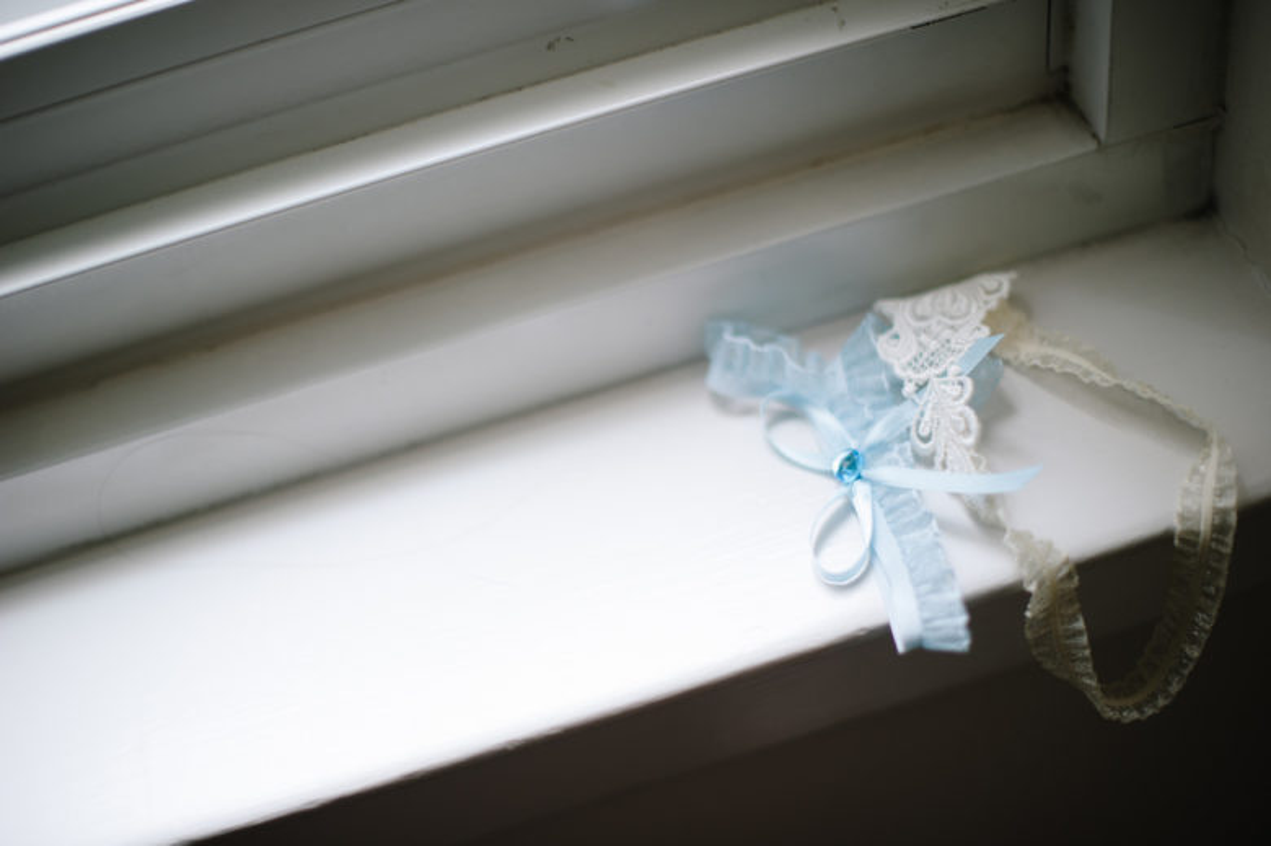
Operator: Check whether the distance from the camera to the ribbon tail at pixel [950, 480] is below 530mm. Reply YES or NO.
Robot: YES.
Operator: Range to the surface at [448, 532], in millimetres?
Robot: The camera depth at the surface at [448, 532] is 415mm.
Operator: If you stretched a string from the ribbon tail at pixel [950, 480] straight to the surface at [580, 290], how long would it be, in millimetres?
Robot: From the ribbon tail at pixel [950, 480] to the surface at [580, 290] it is 135mm.
Operator: What distance separates the blue and white garter at pixel [932, 445] from the camera, in millimetres?
Robot: The blue and white garter at pixel [932, 445] is at a depth of 387mm.
Operator: The blue ribbon bow: more than 660mm from the lens or not? Reply YES or NO.
Robot: NO.
Operator: Estimate the distance from the camera to the surface at [30, 693]. (Unit: millimetres)
Robot: From the look of it, the surface at [30, 693] is 407mm from the camera.
Operator: How far from the camera would you say the surface at [580, 290] is, in millimetres?
Robot: The camera is separated from the surface at [580, 290] by 414mm.
